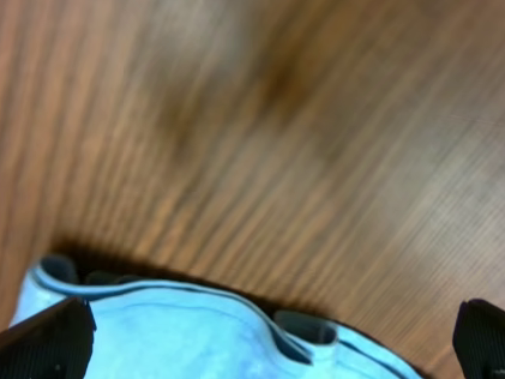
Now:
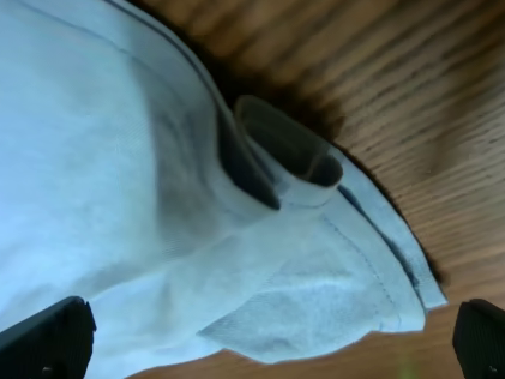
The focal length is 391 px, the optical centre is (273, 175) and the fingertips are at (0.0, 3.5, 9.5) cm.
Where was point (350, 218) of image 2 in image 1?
[354, 357]
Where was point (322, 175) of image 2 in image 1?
[327, 338]
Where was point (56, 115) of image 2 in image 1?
[182, 352]
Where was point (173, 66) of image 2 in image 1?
[240, 310]
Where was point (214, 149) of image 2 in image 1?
[273, 344]
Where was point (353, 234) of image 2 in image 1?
[360, 366]
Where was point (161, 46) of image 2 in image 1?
[233, 303]
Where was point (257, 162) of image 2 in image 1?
[294, 343]
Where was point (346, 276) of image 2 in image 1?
out of view
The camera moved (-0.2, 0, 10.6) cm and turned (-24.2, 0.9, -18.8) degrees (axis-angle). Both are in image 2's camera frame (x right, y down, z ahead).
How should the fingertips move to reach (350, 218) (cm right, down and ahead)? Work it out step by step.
Same point in image 1: (354, 357)
Lens distortion: small
With the camera's turn undone = (354, 357) rotated by (24.2, -0.9, 18.8) degrees = (309, 196)
Disparity in x = 309 - 350 = -41 px
Pixels from centre = 309 - 273 = 36 px
Depth = (focal length * move right - pixels from centre * move ahead) / disparity = (391 * (-0.2) - 36 * 10.6) / (-41) = (-78.2 - 381.6) / (-41) = -459.8 / (-41) = 11.2 cm
Right of the camera = (x - centre x) * depth / focal length = (350 - 273) * 11.2 / 391 = 2.2 cm
Down from the camera = (y - centre y) * depth / focal length = (218 - 175) * 11.2 / 391 = 1.2 cm
From the fingertips = (right, down, depth) - fingertips = (2.2, 1.2, 11.2) - (0.0, 3.5, 9.5) = (2.2, -2.3, 1.7) cm
Would the fingertips close on that exact spot? no
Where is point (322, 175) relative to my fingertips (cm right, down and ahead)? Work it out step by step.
Same point in image 1: (327, 338)
Lens distortion: small, but the shift is too small to rely on once the turn is undone
Depth by eye: about 10.2 cm
Right of the camera = (x - centre x) * depth / focal length = (322 - 273) * 10.2 / 391 = 1.3 cm
Down from the camera = (y - centre y) * depth / focal length = (175 - 175) * 10.2 / 391 = 0.0 cm
From the fingertips = (right, down, depth) - fingertips = (1.3, 0.0, 10.2) - (0.0, 3.5, 9.5) = (1.3, -3.5, 0.7) cm
Would the fingertips close on that exact spot? no
